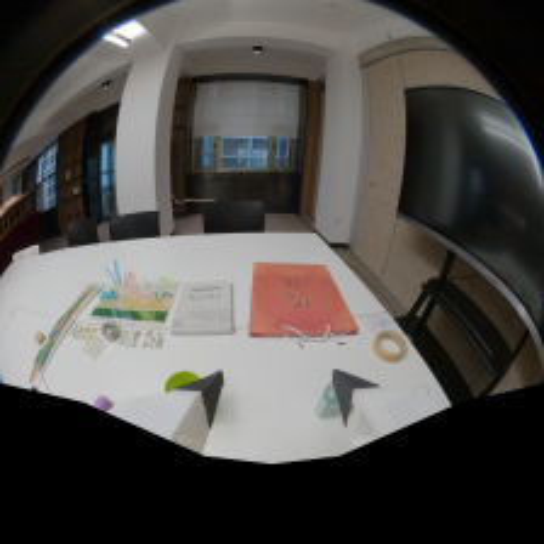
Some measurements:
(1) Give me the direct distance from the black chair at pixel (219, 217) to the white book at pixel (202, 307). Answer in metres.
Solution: 1.147
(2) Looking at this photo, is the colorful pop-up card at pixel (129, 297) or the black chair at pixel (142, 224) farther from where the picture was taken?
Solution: black chair
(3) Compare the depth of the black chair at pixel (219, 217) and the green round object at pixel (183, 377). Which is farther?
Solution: black chair
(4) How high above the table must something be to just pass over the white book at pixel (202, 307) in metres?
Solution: 0.019
